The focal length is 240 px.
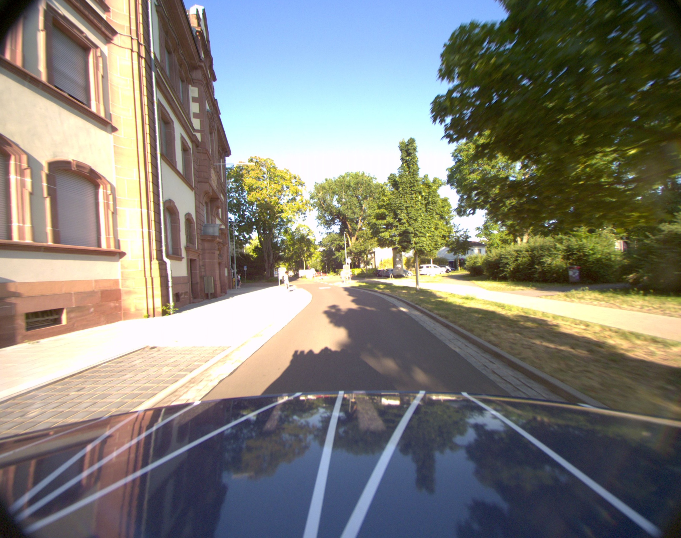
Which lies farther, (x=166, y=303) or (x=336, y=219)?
(x=336, y=219)

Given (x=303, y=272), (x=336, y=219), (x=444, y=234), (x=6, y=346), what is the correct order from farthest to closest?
(x=303, y=272) → (x=336, y=219) → (x=444, y=234) → (x=6, y=346)

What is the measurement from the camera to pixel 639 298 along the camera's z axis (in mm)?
7974

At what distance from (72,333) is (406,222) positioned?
13.6m

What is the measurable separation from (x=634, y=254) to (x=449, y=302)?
241 inches

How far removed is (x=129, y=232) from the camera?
331 inches

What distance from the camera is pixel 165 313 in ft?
30.0

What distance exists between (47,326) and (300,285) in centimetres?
2461

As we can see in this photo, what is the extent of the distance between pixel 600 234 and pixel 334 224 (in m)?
54.6

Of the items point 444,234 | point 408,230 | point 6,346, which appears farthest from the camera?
point 444,234

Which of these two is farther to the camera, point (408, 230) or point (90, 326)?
point (408, 230)

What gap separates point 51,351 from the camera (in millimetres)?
5532

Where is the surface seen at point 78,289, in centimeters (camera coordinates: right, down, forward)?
(-769, 51, 699)

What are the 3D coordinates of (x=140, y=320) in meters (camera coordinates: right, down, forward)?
(-7.09, 1.72, 8.43)

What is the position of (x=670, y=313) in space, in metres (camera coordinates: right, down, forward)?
(8.45, 1.07, 6.15)

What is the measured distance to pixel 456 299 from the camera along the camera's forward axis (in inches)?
429

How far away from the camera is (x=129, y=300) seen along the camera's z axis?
834 centimetres

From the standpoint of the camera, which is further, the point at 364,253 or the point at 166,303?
the point at 364,253

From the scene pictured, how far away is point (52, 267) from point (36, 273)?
14.2 inches

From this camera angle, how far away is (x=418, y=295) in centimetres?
1322

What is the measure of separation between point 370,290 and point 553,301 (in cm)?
1121

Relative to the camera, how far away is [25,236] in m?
5.88

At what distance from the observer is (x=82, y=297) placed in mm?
7029
